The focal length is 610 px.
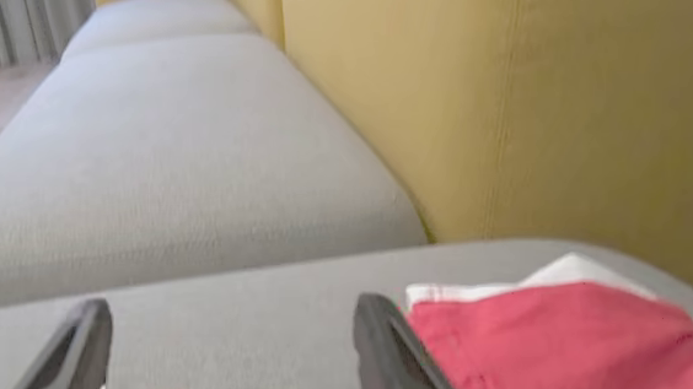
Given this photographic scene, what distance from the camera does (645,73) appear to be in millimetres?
568

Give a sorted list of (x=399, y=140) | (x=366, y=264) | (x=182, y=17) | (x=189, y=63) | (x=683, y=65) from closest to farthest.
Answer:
(x=366, y=264) → (x=683, y=65) → (x=399, y=140) → (x=189, y=63) → (x=182, y=17)

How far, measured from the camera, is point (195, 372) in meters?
0.323

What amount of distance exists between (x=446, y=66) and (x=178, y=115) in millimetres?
384

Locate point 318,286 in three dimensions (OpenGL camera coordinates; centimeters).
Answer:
(-1.9, -6.5, -42.7)

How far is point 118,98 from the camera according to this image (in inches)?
37.19

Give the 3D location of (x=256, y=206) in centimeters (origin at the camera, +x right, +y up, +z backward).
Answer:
(-9.1, -1.2, -61.2)

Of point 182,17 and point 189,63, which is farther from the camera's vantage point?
point 182,17

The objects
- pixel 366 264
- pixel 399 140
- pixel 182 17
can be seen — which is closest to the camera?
pixel 366 264

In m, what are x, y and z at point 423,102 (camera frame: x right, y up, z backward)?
(0.077, 0.095, -0.682)

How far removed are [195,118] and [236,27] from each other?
2.998 ft

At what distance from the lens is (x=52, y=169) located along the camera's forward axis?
0.670 metres

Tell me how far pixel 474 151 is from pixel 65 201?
417mm

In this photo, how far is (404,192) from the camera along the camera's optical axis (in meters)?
0.727

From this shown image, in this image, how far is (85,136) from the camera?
0.771 m

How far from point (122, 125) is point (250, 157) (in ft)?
0.748

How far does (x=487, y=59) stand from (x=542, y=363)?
352 mm

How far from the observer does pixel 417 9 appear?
2.254 ft

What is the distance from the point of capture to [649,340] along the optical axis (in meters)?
0.304

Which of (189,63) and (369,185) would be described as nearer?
(369,185)

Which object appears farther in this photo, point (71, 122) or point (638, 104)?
point (71, 122)

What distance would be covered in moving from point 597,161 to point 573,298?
0.307 metres

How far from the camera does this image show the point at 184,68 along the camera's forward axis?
3.705 ft
